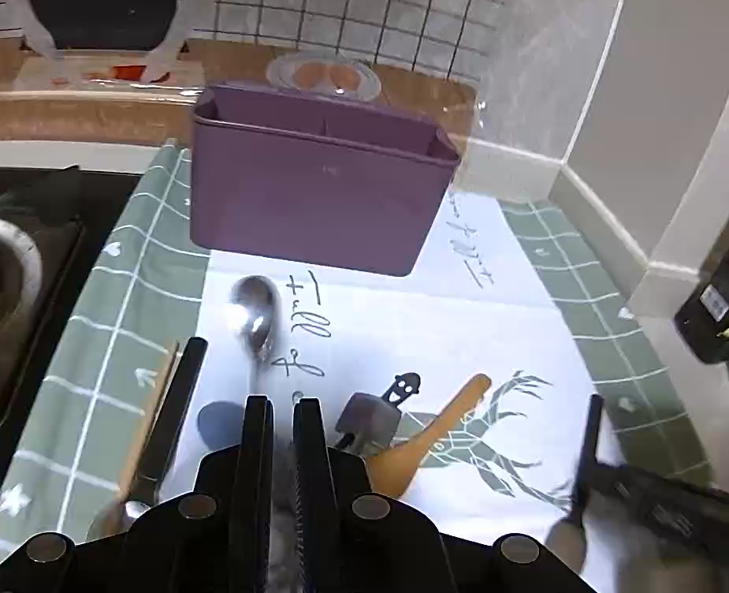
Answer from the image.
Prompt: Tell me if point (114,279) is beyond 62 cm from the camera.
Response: no

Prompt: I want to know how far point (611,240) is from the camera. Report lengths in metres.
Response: 0.468 m

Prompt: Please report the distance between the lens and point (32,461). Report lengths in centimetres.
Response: 17.8 cm

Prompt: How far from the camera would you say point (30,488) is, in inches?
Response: 6.7 in

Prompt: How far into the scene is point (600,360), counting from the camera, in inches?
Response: 14.8 in

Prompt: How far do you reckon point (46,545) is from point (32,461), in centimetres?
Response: 16.2 cm

